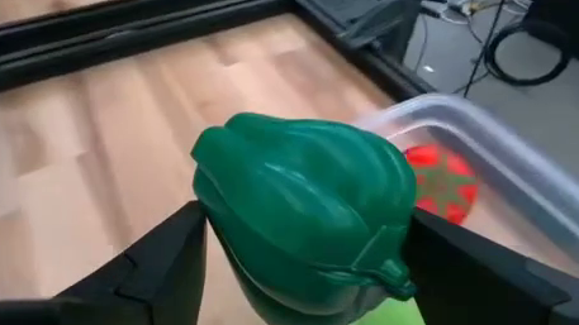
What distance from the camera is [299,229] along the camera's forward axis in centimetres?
8.3

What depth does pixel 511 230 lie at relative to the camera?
28.7 centimetres

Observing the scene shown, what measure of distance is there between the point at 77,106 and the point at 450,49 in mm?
1887

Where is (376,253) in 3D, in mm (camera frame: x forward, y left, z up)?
(86, -18, -19)

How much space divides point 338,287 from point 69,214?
23.6cm

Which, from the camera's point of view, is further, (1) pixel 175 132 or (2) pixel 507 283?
(1) pixel 175 132

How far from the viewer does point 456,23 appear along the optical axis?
2045 mm

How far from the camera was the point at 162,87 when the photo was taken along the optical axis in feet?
1.151

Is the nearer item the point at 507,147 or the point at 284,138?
the point at 284,138

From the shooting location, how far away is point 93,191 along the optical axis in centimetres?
27.5

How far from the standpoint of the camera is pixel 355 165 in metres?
0.088

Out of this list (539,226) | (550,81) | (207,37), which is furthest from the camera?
(550,81)

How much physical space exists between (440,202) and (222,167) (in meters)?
0.177

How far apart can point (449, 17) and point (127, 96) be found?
2078 mm

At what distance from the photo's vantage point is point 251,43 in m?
0.405

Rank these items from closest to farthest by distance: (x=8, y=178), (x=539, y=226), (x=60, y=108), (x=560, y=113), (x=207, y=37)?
(x=539, y=226), (x=8, y=178), (x=60, y=108), (x=207, y=37), (x=560, y=113)

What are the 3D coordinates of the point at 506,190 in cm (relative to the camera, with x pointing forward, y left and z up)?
(25.7, -13.0, -1.7)

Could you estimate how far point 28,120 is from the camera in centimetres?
31.2

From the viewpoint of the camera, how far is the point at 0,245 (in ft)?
0.795

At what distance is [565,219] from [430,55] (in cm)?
179.0

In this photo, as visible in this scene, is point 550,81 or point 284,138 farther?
point 550,81

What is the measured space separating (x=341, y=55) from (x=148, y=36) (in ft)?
0.609

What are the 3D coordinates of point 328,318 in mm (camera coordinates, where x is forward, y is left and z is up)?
(91, -8, -34)
